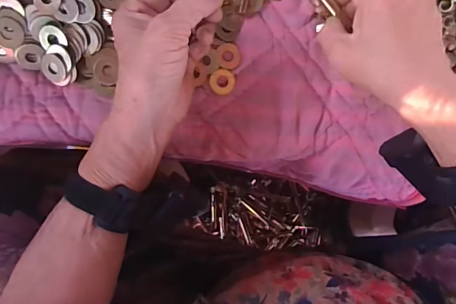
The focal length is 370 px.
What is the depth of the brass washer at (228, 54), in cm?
35.2
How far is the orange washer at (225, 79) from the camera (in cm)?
35.0
